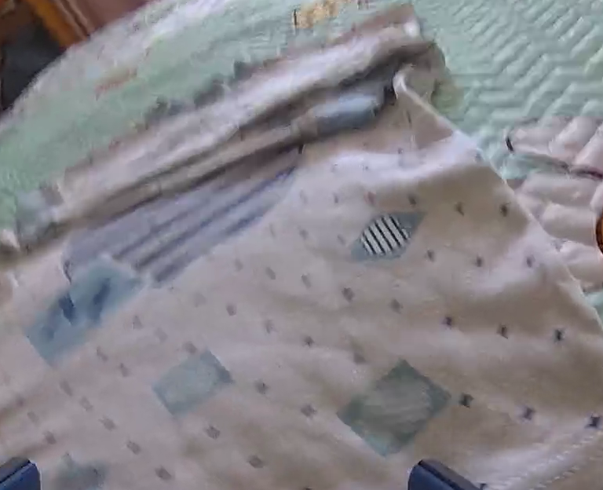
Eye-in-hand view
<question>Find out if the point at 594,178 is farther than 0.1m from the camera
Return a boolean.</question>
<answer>True</answer>
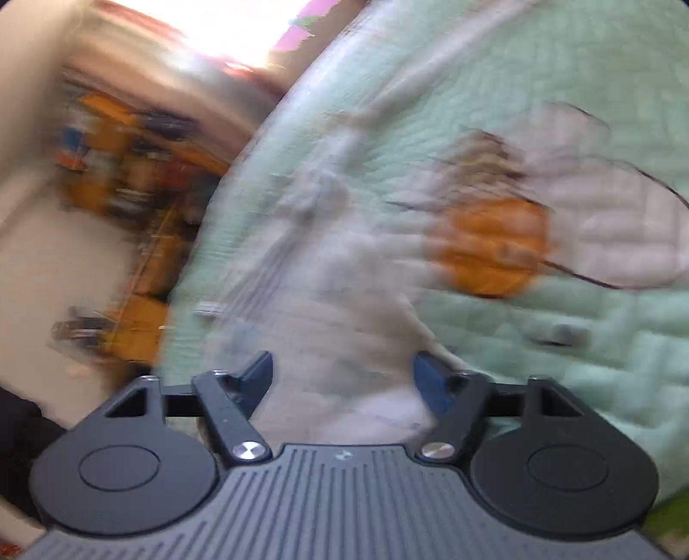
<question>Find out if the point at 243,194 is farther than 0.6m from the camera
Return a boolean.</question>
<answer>True</answer>
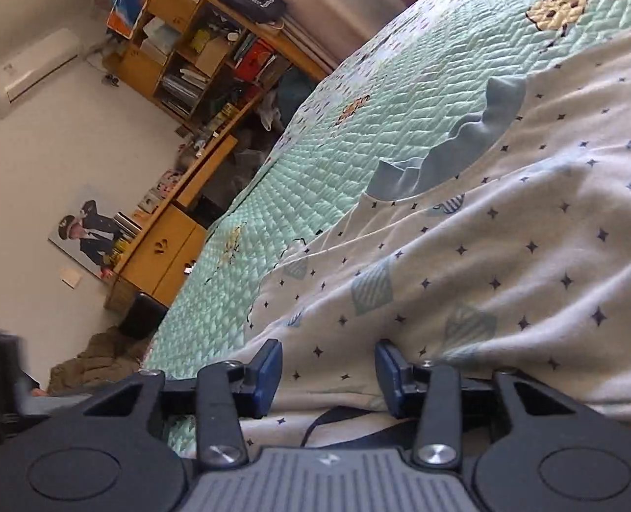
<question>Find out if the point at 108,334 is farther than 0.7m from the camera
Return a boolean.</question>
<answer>True</answer>
